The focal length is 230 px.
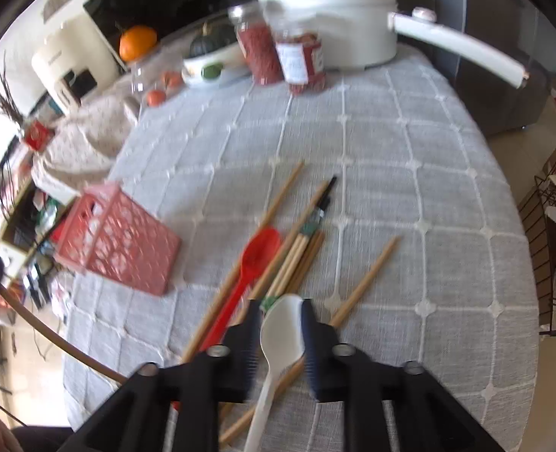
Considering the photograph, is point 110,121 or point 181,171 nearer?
point 181,171

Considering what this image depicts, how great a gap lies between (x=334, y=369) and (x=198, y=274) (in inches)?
6.54

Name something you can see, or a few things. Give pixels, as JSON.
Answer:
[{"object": "white spoon", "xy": [282, 333]}]

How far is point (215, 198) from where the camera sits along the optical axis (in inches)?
9.51

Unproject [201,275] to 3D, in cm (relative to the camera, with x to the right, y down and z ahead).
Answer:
(-7.1, 4.5, 20.4)

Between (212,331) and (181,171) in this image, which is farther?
(181,171)

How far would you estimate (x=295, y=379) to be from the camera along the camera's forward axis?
0.472 ft

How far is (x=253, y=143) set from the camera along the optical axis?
0.872 feet

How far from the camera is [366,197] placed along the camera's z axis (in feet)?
0.650

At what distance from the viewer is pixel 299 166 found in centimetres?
23.0

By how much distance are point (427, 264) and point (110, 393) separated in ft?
1.164

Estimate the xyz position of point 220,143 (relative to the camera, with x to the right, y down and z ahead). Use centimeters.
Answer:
(-7.4, -10.8, 28.3)

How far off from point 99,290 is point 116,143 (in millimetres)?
488

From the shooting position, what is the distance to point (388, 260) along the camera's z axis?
0.168m

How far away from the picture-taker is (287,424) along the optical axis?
4.99 inches

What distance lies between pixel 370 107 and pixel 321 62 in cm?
8.7

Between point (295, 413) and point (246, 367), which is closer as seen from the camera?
point (246, 367)

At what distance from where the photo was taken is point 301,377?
14.4cm
